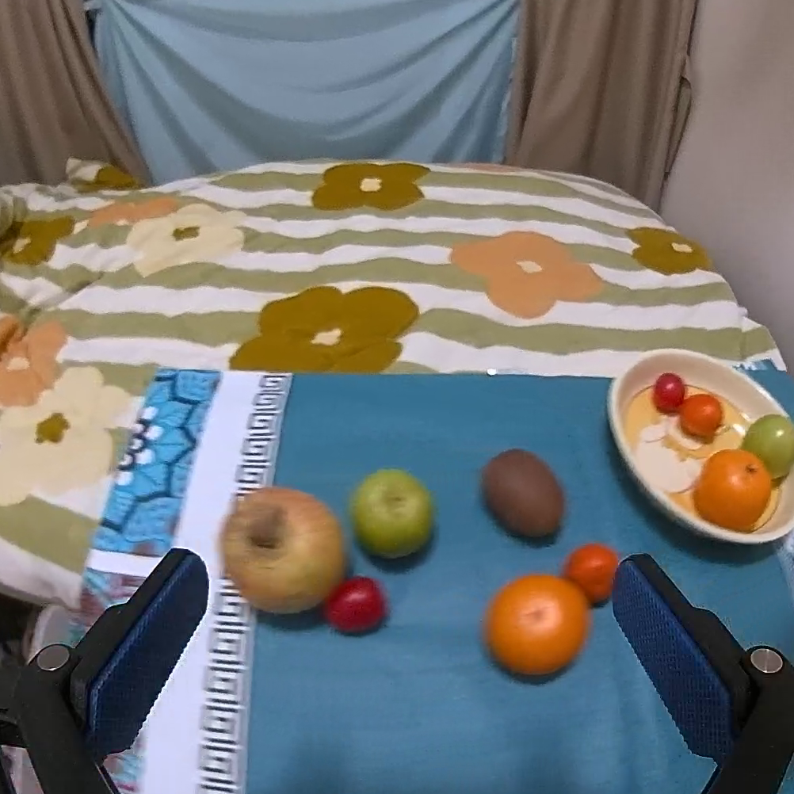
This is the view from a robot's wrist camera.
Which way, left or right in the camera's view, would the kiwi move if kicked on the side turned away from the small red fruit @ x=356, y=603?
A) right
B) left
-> B
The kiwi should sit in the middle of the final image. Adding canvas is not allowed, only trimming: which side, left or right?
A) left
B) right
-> A
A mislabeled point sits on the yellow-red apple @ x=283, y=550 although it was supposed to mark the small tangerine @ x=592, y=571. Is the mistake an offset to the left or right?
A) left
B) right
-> A
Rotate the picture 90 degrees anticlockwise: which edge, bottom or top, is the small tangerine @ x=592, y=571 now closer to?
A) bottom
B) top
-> B
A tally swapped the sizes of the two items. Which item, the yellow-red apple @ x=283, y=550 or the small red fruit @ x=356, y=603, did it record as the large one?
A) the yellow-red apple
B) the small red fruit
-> B
